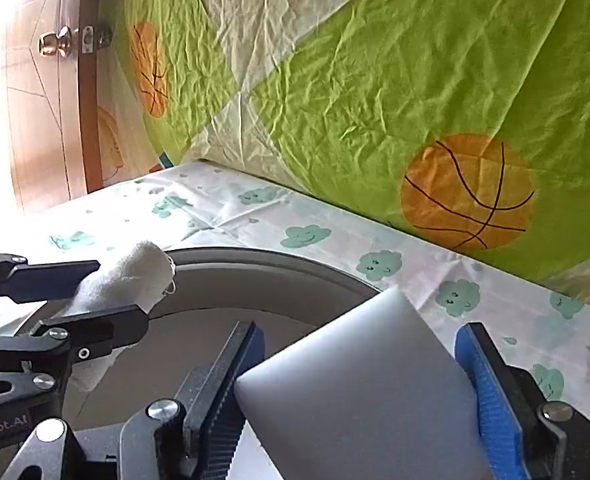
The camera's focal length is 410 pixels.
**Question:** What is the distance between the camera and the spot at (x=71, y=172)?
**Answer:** Around 82.9 centimeters.

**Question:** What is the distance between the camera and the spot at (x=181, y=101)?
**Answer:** Around 61.2 centimeters.

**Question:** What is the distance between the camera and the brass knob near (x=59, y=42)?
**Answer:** Around 65.8 centimeters.

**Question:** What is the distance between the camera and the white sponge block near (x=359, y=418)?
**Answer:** Around 8.5 centimeters.

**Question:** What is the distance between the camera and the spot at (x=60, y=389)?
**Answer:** Around 11.4 centimeters.

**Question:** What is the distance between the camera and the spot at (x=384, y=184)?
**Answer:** Around 45.4 centimeters.

